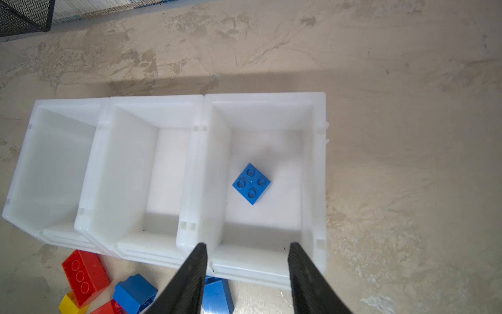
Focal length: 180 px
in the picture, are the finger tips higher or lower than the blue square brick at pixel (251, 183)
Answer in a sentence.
In the picture, the finger tips appear lower than the blue square brick at pixel (251, 183).
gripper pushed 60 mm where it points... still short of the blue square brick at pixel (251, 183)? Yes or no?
yes
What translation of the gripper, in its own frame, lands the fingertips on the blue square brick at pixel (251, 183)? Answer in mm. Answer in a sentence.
Shift 5 mm to the right, 28 mm down and 101 mm forward.
